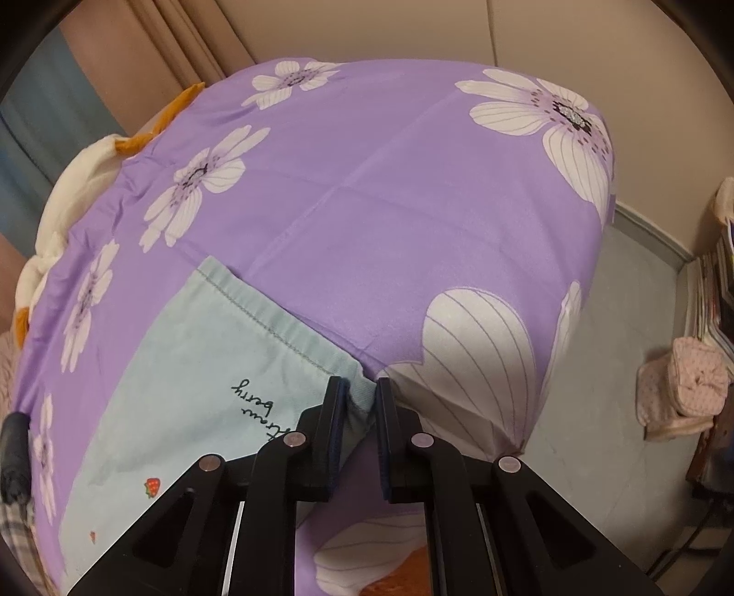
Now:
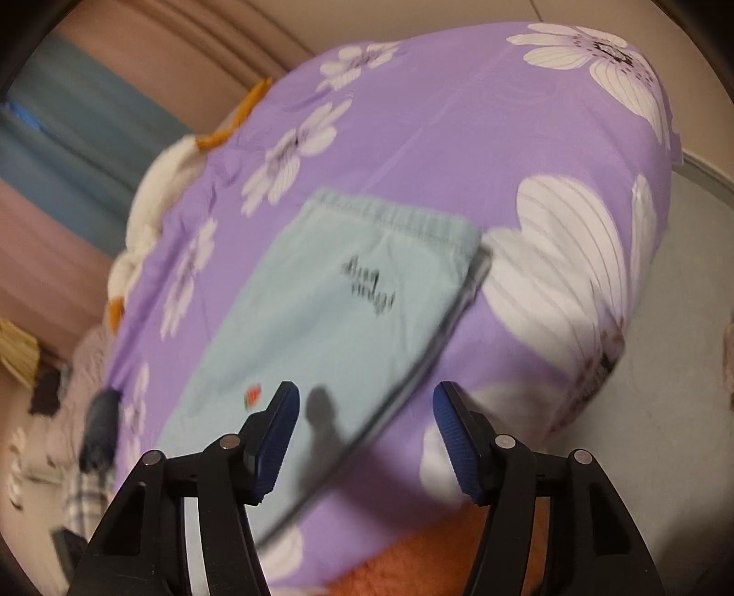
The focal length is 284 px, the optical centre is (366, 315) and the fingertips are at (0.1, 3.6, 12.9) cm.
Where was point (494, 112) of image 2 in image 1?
[422, 185]
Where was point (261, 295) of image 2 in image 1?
[146, 382]
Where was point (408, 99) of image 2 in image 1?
[327, 144]
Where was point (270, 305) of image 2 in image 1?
[154, 399]
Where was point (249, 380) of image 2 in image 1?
[148, 470]
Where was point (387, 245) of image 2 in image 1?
[282, 370]
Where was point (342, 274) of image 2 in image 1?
[233, 392]
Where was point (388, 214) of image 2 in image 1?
[283, 330]
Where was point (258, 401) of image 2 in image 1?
[158, 495]
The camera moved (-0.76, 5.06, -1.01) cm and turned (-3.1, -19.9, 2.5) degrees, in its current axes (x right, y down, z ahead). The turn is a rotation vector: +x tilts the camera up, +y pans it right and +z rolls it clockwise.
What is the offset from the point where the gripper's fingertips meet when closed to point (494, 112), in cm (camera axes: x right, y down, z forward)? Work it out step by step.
Same point in image 1: (422, 185)
Lens distortion: too large to triangulate
Depth ~ 14.2 cm
Right of the camera ~ 8.7 cm
Down from the camera ~ -13.8 cm
From the fingertips = (right, down, depth) - fingertips = (8.7, -13.8, 14.2) - (0.1, 3.6, 12.9) = (8.6, -17.4, 1.3) cm
Between the fingers? no
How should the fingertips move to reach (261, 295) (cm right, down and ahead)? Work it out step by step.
Same point in image 1: (146, 382)
Lens distortion: too large to triangulate
Depth ~ 18.4 cm
Right of the camera ~ -7.2 cm
Down from the camera ~ -1.3 cm
From the fingertips = (right, down, depth) - fingertips = (-7.2, -1.3, 18.4) - (0.1, 3.6, 12.9) = (-7.3, -4.9, 5.5) cm
Between the fingers? no
